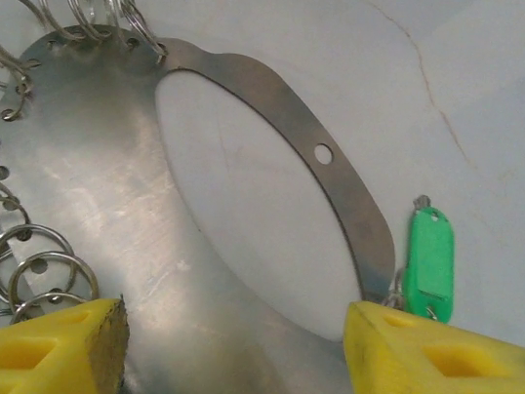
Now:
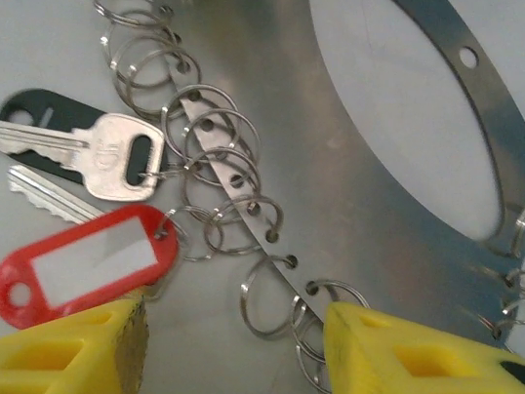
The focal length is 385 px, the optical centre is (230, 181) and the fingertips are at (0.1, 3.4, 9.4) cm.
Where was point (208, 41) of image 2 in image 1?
[41, 169]
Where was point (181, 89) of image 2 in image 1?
[7, 229]
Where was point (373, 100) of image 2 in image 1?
[228, 210]
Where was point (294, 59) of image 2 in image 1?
[141, 176]
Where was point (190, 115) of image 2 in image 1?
[19, 257]
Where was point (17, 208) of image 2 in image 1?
out of view
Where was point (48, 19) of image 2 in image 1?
out of view
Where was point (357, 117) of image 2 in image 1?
[212, 231]
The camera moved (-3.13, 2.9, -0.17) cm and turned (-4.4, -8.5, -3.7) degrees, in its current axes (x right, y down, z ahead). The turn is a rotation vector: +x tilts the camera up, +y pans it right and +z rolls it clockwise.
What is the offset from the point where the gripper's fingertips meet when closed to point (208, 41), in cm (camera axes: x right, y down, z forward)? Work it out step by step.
Same point in image 1: (41, 169)
Lens distortion: small
Without the rotation = (41, 169) rotated by (4.4, 8.5, 3.7) degrees = (109, 131)
Disparity in x = 109 - 208 = -99 px
Pixels from centre = 109 - 230 = -121 px
Depth = (focal length · move right - pixels from centre · move ahead) / disparity = (385 · (-3.13) - (-121) · (-0.17)) / (-99) = (-1205.05 - 20.57) / (-99) = -1225.62 / (-99) = 12.4 cm
Right of the camera = (x - centre x) · depth / focal length = (208 - 230) · 12.4 / 385 = -0.7 cm
Down from the camera = (y - centre y) · depth / focal length = (41 - 181) · 12.4 / 385 = -4.5 cm
From the fingertips = (right, down, depth) - fingertips = (-0.7, -4.5, 12.4) - (0.1, 3.4, 9.4) = (-0.8, -7.9, 3.0) cm
Between the fingers? no
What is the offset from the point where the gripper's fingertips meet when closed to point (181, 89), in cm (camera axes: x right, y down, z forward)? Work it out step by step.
Same point in image 1: (7, 229)
Lens distortion: small
Without the rotation = (7, 229) rotated by (4.4, 8.5, 3.7) degrees = (77, 185)
Disparity in x = 77 - 181 = -104 px
Pixels from centre = 77 - 230 = -153 px
Depth = (focal length · move right - pixels from centre · move ahead) / disparity = (385 · (-3.13) - (-153) · (-0.17)) / (-104) = (-1205.05 - 26.01) / (-104) = -1231.06 / (-104) = 11.8 cm
Right of the camera = (x - centre x) · depth / focal length = (181 - 230) · 11.8 / 385 = -1.5 cm
Down from the camera = (y - centre y) · depth / focal length = (89 - 181) · 11.8 / 385 = -2.8 cm
From the fingertips = (right, down, depth) - fingertips = (-1.5, -2.8, 11.8) - (0.1, 3.4, 9.4) = (-1.6, -6.2, 2.4) cm
Between the fingers? no
